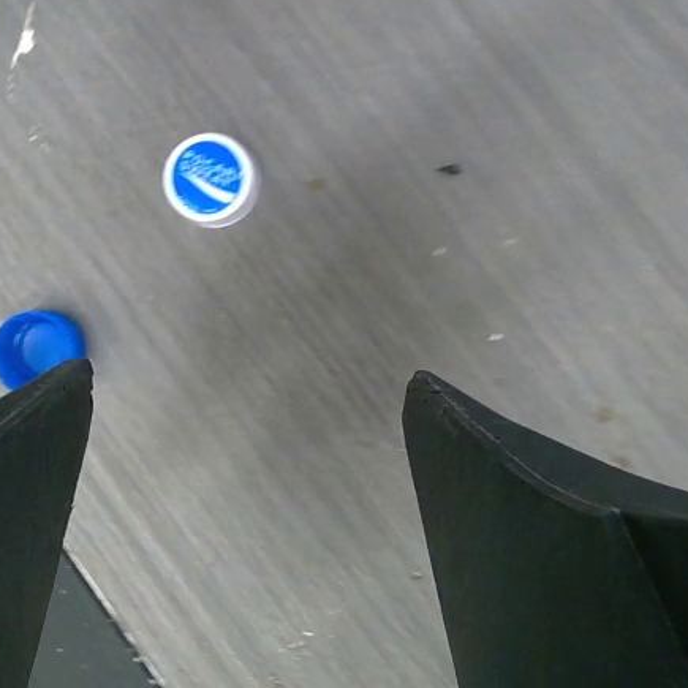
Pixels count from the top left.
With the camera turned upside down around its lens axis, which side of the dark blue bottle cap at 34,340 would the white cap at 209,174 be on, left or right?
Left.
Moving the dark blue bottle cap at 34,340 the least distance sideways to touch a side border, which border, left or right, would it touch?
Left.
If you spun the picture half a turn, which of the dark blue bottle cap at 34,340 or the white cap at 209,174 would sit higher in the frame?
The dark blue bottle cap.
